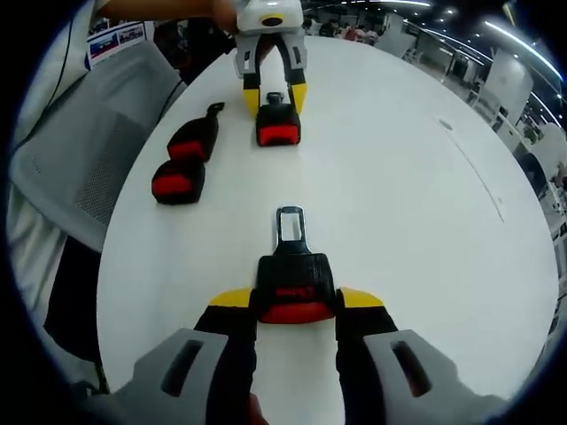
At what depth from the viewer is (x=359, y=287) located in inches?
5.45

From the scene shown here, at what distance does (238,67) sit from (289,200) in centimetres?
18.9

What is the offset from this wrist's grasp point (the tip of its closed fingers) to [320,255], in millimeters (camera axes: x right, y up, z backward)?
(19, 30, -6)

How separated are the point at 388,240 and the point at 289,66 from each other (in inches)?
9.62

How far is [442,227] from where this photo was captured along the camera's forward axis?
0.172 m

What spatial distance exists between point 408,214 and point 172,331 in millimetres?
260

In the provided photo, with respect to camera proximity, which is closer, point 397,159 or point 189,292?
point 189,292

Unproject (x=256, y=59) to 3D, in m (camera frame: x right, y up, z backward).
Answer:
(-0.043, 0.200, -0.185)

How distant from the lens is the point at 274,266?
0.126 m

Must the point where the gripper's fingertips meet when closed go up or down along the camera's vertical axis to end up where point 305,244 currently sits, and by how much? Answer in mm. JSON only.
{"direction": "up", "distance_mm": 35}

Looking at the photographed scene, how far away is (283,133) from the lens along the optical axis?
0.202 m

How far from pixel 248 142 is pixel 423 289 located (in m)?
0.265

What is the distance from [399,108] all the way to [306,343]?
0.451m

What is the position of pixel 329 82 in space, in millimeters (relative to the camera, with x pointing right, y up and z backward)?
(92, 294, -350)

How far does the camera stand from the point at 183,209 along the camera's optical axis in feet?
0.567

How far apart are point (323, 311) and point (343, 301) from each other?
0.80 inches

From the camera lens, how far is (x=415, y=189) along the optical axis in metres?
0.203

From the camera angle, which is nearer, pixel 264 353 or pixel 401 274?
pixel 264 353

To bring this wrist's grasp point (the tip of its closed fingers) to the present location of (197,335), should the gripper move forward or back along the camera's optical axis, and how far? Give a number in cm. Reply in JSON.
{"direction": "back", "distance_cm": 6.8}

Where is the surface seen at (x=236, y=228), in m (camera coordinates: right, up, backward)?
(-0.047, -0.016, -0.164)

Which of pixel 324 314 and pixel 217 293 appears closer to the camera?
pixel 324 314

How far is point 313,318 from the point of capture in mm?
105

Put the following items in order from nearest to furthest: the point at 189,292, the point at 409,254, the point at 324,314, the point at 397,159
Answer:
the point at 324,314, the point at 189,292, the point at 409,254, the point at 397,159

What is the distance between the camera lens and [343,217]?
17.5 cm

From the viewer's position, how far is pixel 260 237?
0.527 ft

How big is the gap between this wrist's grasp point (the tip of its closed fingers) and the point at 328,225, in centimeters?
7.3

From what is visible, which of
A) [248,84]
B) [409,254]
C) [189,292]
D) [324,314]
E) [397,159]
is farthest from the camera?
[397,159]
